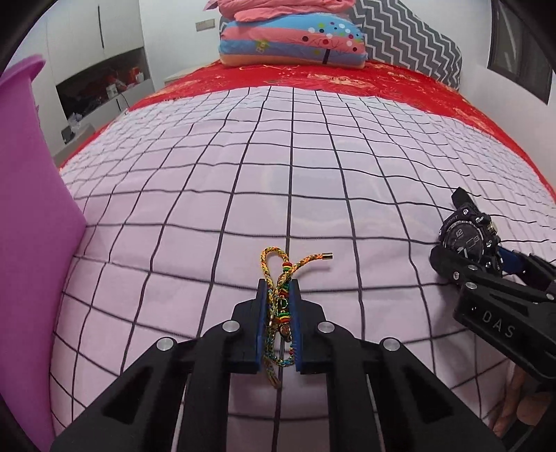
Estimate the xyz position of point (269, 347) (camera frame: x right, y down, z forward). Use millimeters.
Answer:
(-5, 61, 101)

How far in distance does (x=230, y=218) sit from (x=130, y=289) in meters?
0.091

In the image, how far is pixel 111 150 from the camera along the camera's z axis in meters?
0.260

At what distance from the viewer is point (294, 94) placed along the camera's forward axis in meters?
0.355

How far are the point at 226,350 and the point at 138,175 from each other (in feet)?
0.719

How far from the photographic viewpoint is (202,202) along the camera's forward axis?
0.165m

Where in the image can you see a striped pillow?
(292,42)

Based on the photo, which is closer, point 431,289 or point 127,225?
point 431,289

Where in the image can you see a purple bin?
(31, 243)

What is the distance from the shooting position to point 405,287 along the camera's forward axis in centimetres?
12.1

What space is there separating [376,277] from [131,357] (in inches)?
6.44

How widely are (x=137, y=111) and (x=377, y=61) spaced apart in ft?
4.962

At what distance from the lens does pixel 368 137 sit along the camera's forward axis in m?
0.244

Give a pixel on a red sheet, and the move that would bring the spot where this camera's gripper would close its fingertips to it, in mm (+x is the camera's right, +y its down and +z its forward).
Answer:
(348, 80), offset (221, -515, 393)

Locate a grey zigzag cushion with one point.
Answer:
(410, 38)

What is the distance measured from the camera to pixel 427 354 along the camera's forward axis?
0.092m

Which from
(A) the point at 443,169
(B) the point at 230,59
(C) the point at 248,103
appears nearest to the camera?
(A) the point at 443,169

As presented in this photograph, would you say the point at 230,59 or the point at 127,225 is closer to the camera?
the point at 127,225

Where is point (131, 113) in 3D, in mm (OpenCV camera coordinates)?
(-389, -313, 399)

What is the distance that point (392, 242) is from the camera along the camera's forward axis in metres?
0.142

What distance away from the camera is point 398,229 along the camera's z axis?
0.151m

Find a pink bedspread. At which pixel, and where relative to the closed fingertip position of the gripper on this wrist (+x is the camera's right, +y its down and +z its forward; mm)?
(313, 174), offset (32, -87, 56)
